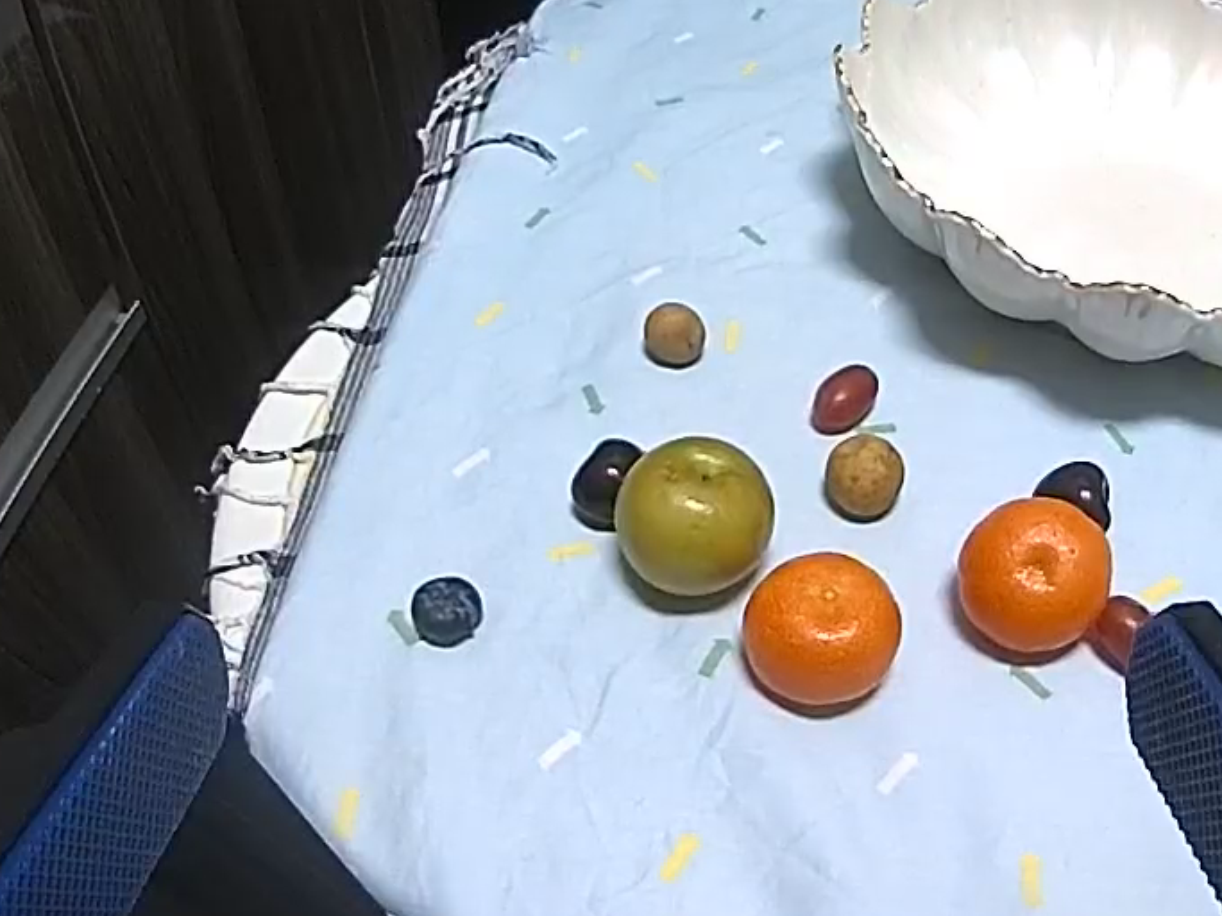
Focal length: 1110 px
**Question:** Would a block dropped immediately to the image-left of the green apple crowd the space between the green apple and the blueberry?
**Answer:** Yes.

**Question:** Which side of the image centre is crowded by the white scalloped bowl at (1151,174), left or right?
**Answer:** Right.

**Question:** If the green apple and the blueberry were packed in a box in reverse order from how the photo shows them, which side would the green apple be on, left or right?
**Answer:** Left.

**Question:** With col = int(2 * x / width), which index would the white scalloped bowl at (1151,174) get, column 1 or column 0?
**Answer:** Column 1.

